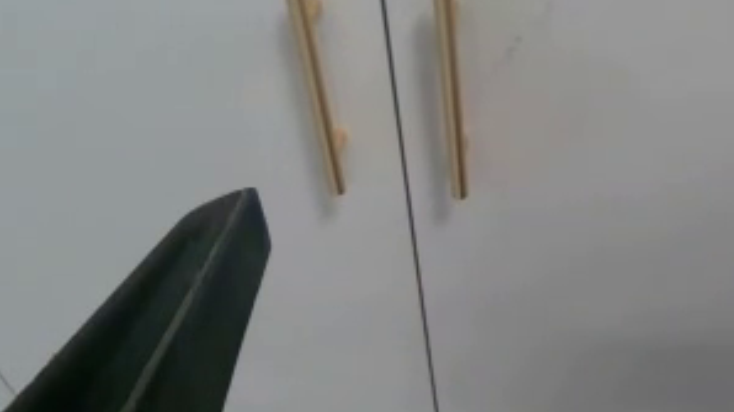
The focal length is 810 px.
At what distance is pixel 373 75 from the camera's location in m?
0.442

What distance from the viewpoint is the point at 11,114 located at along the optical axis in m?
0.512

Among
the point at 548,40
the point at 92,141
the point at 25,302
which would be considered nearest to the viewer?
the point at 548,40

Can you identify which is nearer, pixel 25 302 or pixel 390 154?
pixel 390 154

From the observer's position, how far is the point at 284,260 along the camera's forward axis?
0.548 meters

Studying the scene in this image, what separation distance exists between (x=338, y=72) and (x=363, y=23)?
0.034 meters

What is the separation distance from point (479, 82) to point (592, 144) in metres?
0.074

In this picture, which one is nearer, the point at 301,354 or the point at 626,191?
the point at 626,191

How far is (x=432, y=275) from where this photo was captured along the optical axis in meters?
0.532

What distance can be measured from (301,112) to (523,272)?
0.572ft

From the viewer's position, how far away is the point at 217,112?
47.9 cm

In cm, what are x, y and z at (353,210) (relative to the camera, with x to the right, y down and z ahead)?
(-0.6, 0.3, 50.8)

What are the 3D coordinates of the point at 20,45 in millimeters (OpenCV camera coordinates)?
(-184, -86, 479)

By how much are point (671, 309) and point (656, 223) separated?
0.081 m

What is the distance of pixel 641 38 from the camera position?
1.299ft

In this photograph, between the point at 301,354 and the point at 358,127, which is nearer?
the point at 358,127

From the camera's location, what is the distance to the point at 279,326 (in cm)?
59.2

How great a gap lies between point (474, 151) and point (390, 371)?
215 mm

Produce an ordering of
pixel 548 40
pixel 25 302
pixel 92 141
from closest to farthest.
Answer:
pixel 548 40, pixel 92 141, pixel 25 302

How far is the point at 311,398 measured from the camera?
2.105 ft

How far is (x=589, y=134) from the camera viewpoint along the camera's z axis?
1.438 ft

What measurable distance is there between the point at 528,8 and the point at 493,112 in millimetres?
65

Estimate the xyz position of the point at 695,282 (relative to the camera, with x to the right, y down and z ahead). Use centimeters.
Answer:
(21.5, 5.0, 49.5)
